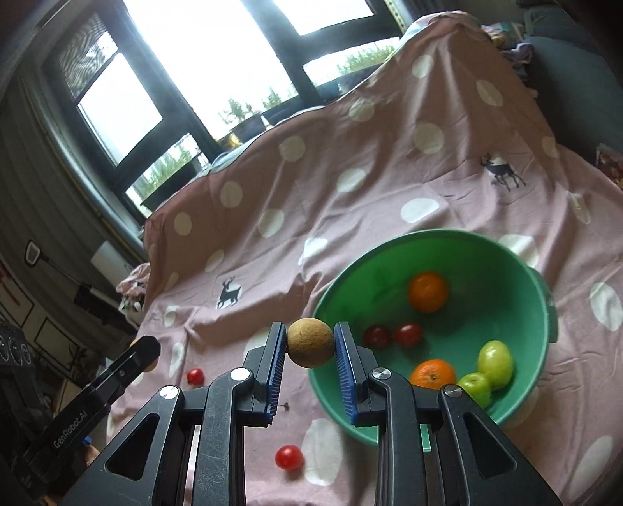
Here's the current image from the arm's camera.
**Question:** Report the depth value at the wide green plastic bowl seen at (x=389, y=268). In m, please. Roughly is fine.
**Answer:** 0.26 metres.

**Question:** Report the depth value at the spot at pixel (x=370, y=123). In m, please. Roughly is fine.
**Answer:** 0.47 metres.

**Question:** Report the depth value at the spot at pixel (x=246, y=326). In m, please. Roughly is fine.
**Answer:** 0.36 metres.

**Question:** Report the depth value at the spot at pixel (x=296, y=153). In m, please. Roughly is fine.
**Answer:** 0.54 metres.

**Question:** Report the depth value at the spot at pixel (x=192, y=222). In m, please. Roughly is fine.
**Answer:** 0.63 metres.

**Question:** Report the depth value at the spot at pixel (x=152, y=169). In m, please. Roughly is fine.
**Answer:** 1.11 metres.

